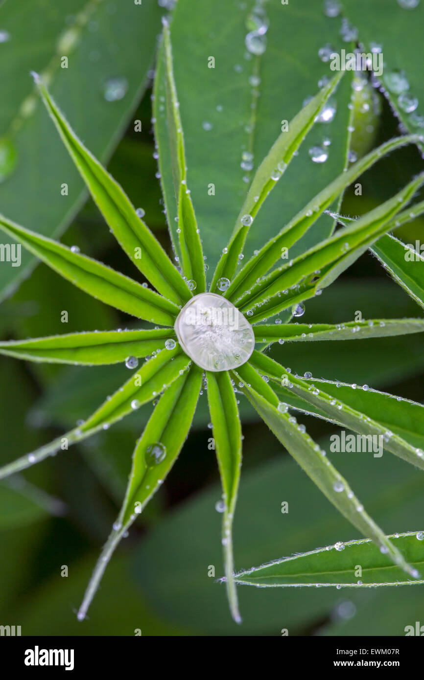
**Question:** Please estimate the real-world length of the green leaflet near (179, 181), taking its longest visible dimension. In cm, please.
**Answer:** Probably 4.2 cm.

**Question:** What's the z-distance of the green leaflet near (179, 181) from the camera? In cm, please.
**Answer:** Estimated at 14.1 cm.

